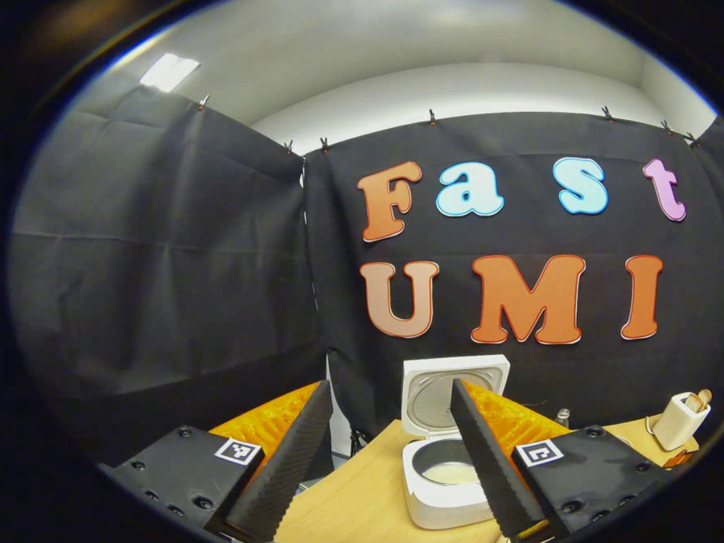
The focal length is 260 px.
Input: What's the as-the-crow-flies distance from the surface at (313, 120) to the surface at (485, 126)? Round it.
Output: Somewhere around 0.99 metres.
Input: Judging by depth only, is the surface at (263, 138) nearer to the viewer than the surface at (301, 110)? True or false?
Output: True.
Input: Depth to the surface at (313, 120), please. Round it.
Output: That's 1.25 metres.
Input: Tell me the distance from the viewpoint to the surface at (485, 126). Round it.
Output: The depth is 0.73 metres.
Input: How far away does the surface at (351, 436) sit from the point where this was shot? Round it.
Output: I'd say 1.06 metres.
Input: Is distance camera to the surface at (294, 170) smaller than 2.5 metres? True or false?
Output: True.
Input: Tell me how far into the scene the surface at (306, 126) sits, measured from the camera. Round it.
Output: Around 1.27 metres.
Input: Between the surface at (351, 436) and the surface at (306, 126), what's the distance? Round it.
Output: ~1.95 metres
